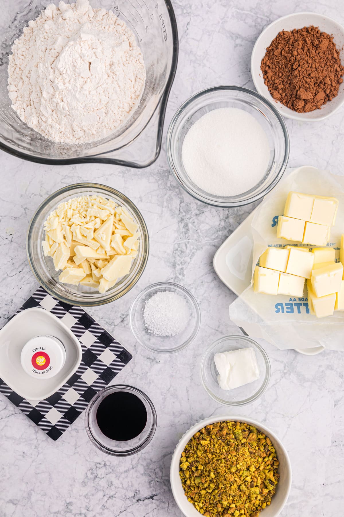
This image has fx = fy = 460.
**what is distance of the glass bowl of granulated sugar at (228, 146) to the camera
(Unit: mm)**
approximately 420 mm

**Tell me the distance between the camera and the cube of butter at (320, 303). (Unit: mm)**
approximately 416 mm

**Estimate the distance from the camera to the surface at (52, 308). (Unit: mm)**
approximately 441 mm

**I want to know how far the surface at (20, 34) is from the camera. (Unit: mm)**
approximately 388 mm

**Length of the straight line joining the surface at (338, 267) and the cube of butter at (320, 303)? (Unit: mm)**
approximately 36 mm

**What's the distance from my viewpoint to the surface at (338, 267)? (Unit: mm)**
approximately 411 mm

